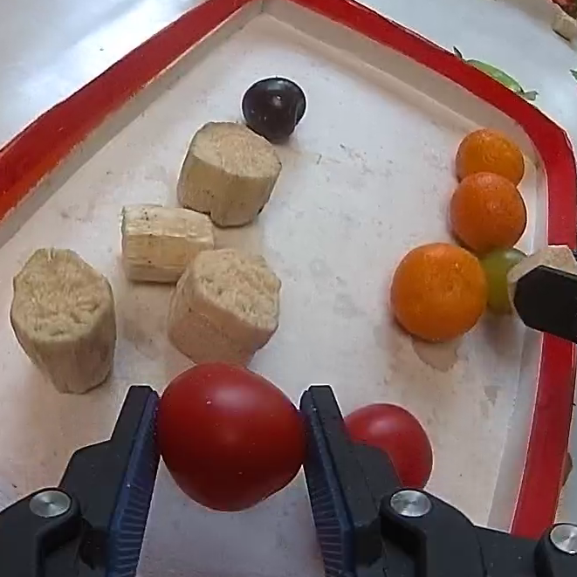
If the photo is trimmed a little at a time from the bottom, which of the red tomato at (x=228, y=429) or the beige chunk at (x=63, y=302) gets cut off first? the red tomato
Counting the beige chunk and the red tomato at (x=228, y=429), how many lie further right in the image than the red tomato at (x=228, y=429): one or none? none
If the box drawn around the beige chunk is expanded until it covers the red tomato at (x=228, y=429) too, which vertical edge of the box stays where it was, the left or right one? left
